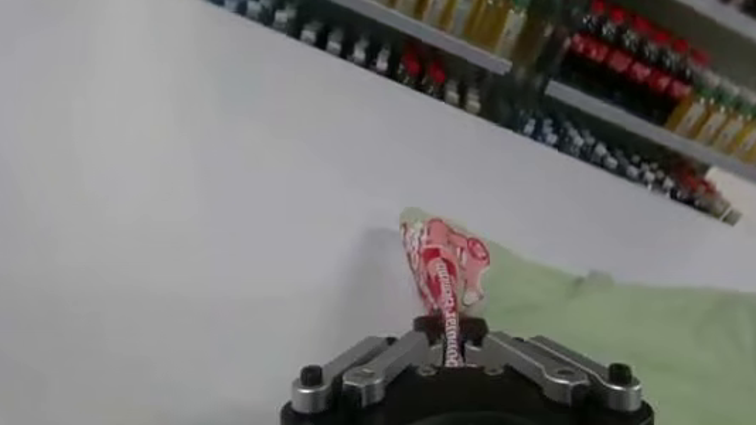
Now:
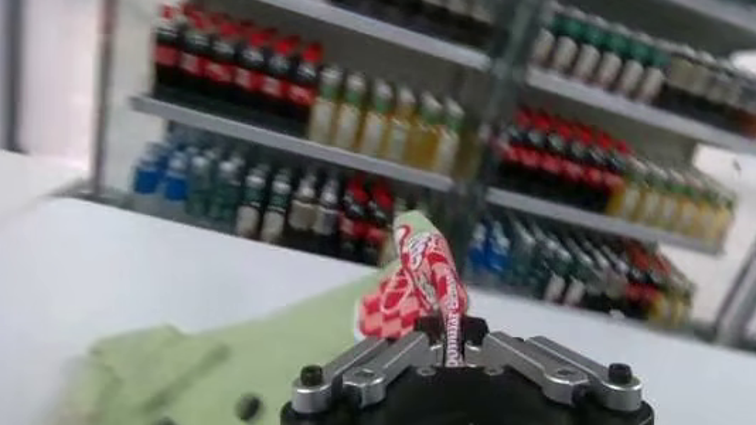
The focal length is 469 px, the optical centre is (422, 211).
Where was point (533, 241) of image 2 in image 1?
[582, 143]
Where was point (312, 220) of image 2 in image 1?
hidden
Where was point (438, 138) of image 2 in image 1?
[503, 14]
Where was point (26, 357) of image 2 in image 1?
[129, 92]
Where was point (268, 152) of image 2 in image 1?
[325, 7]
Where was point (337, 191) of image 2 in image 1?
[388, 60]
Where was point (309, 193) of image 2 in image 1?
[360, 58]
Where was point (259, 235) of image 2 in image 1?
hidden
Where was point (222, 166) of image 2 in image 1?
[277, 15]
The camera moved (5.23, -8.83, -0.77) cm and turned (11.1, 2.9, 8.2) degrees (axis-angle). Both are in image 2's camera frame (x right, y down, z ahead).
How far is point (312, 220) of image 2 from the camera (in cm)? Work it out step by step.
Same point in image 1: hidden, so can't triangulate
Depth by eye ≈ 138.7 cm
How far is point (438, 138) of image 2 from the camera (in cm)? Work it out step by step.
Same point in image 1: (503, 14)
Lens distortion: small
With the camera's turn undone = (503, 14) rotated by (-11.1, -2.9, -8.2) degrees = (454, 107)
Parallax in y = 107 − 138 = -31 px
Pixels from centre = 107 − 211 = -104 px
Depth = (focal length × move down − pixels from centre × move ahead) ÷ parallax = (469 × (-8.83) − (-104) × (-0.77)) ÷ (-31) = (-4141.27 − 80.08) ÷ (-31) = -4221.35 ÷ (-31) = 136.2 cm
